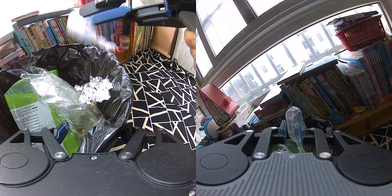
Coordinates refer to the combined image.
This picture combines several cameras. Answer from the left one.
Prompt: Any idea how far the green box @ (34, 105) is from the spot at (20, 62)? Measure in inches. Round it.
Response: 5 inches

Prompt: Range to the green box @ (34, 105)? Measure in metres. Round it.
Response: 0.19 metres

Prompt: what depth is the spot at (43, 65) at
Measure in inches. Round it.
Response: 9 inches

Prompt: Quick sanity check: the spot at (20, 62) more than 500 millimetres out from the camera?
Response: no

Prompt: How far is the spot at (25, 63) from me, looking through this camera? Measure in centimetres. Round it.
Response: 22 centimetres

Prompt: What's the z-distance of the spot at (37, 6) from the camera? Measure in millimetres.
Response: 360 millimetres

